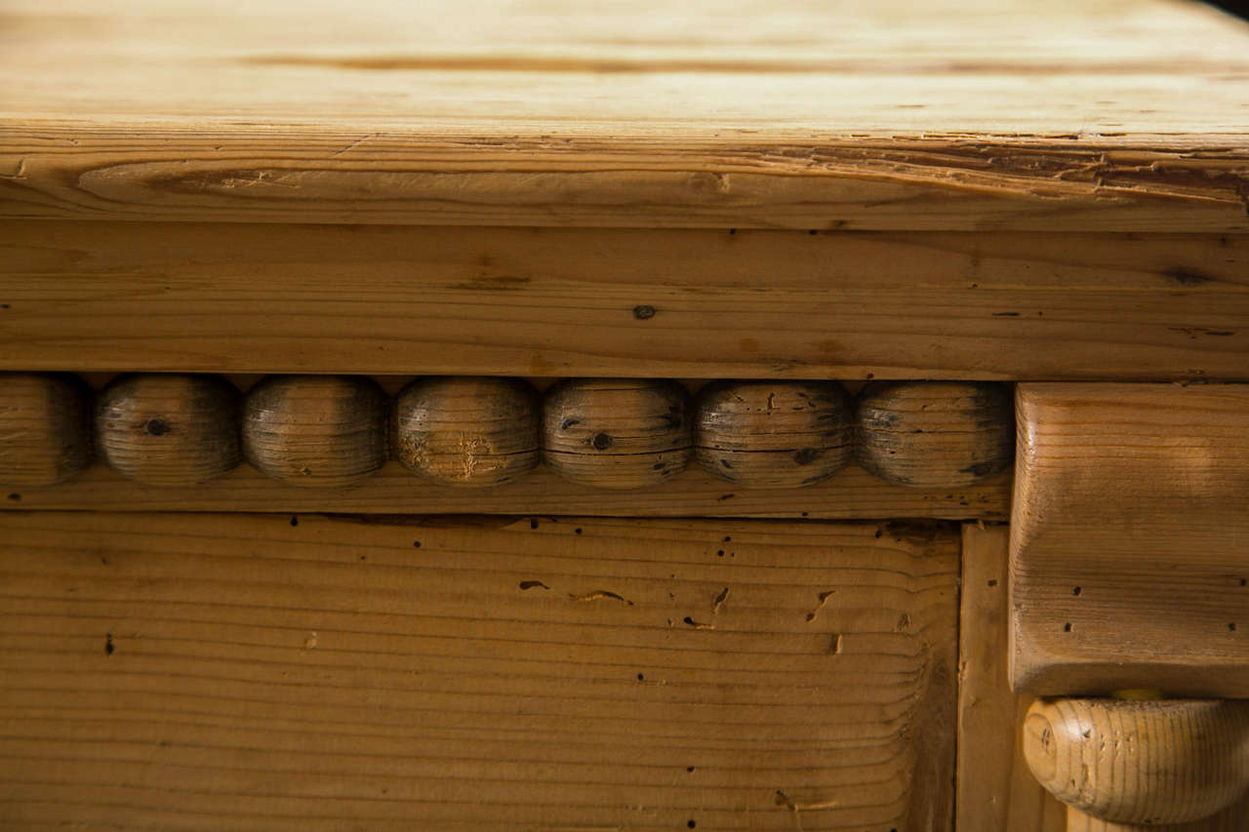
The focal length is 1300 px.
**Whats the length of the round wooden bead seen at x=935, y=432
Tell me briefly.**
Roughly 0.026 m at its longest.

